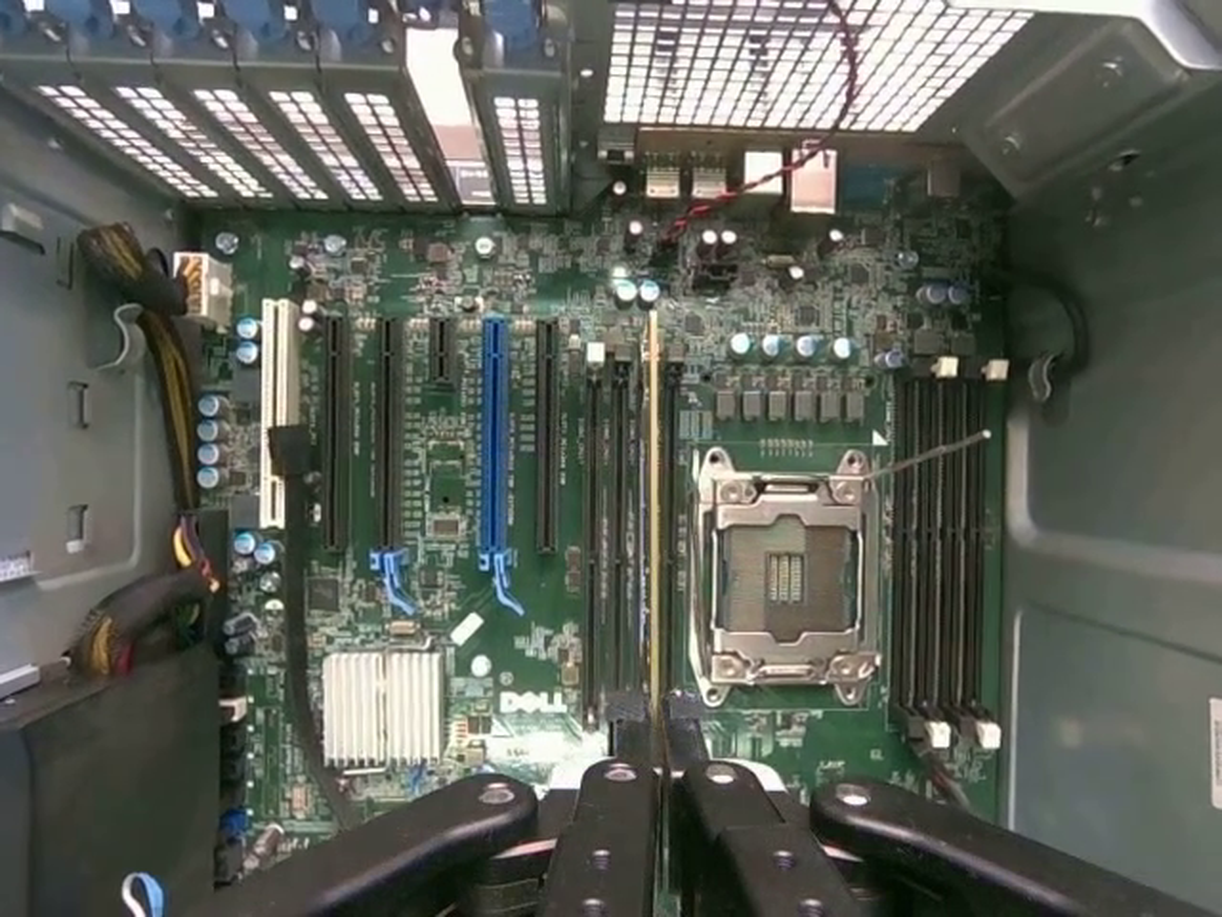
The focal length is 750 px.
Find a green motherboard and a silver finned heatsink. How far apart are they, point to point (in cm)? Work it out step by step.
Green motherboard: pixel (459, 249), depth ≈ 29.7 cm
Silver finned heatsink: pixel (384, 702), depth ≈ 28.8 cm
Gap across the image ≈ 17.8 cm
Depth gap = 29.7 - 28.8 = 0.9 cm
Distance = √(gap across the image² + depth gap²) = √(17.8² + 0.9²) = 17.8 cm
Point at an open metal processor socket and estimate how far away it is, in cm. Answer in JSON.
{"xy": [787, 574], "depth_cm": 30.0}
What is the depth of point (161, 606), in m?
0.232
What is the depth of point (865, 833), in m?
0.094
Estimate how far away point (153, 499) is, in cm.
27.3
